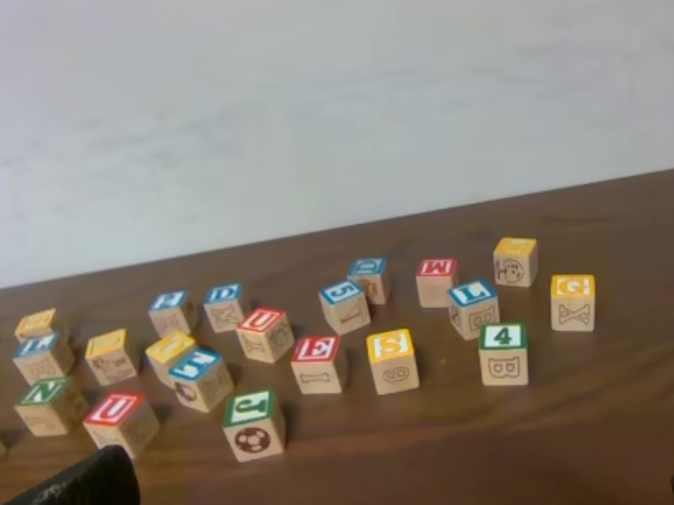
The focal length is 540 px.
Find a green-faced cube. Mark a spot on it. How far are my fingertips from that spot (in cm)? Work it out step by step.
Where the fingertips would meet: pixel (392, 489), depth ≈ 9.5 cm
Green-faced cube: pixel (255, 425), depth ≈ 32.4 cm
Forward = object depth - fingertip depth = 32.4 - 9.5 = 22.9 cm
Right of the fingertips ≈ -8.4 cm
Down from the fingertips ≈ 4.5 cm
Total distance = √(forward² + right² + down²) = √(22.9² + (-8.4)² + 4.5²) = 24.8 cm
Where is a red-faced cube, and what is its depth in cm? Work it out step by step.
Position in the image: (321, 364)
Edges: (317, 338), (320, 394)
Size in pixels = √((320 - 317)² + (394 - 338)²) = 56 px
Actual size ≈ 3.9 cm
Distance = focal length × actual size / size in pixels = 540 × 3.9 / 56 = 37.6 cm
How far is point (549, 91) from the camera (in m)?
0.56
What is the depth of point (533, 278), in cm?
45.5
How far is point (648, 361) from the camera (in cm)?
35.0
